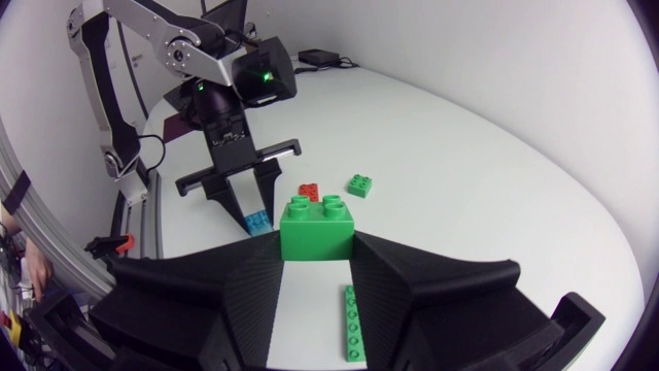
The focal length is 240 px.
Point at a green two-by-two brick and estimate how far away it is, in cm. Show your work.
Location: (317, 229)
Endpoints: (279, 228), (353, 228)
Span in pixels = 353 - 279 = 74 px
Physical span ≈ 3.2 cm
Depth = focal length · physical span / span in pixels = 240 · 3.2 / 74 = 10.4 cm
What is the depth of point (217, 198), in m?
0.254
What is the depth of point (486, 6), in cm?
40.2
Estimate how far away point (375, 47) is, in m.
0.881
